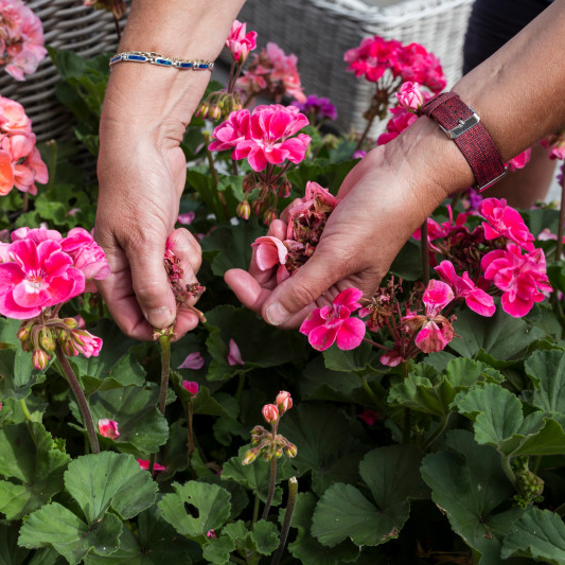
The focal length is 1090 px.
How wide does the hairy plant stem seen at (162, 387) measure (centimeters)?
0.5 cm
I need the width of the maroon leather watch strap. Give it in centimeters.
1.9 cm
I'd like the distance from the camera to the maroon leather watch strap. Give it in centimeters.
63.8 cm
